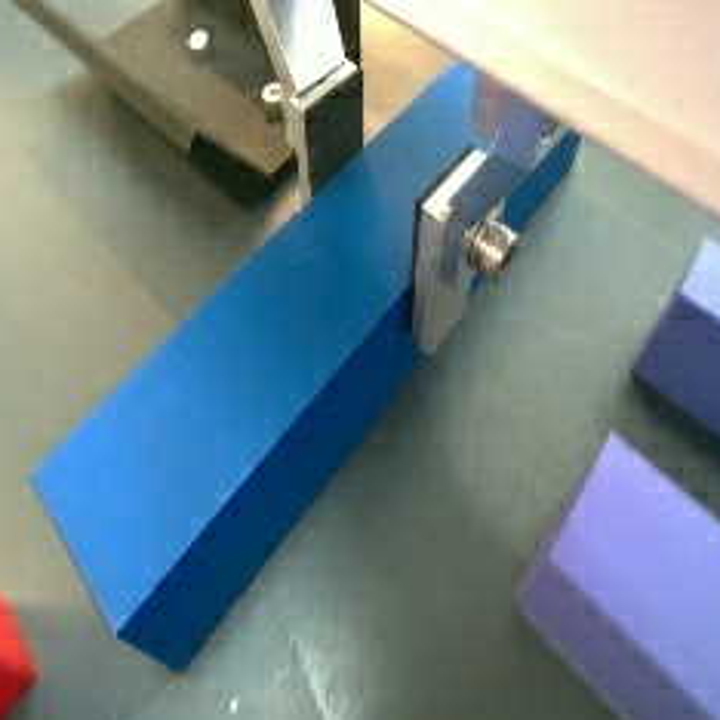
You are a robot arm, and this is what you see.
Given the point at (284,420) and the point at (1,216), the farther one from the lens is the point at (1,216).
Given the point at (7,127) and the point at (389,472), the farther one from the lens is the point at (7,127).
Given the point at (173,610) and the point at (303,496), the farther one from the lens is the point at (303,496).
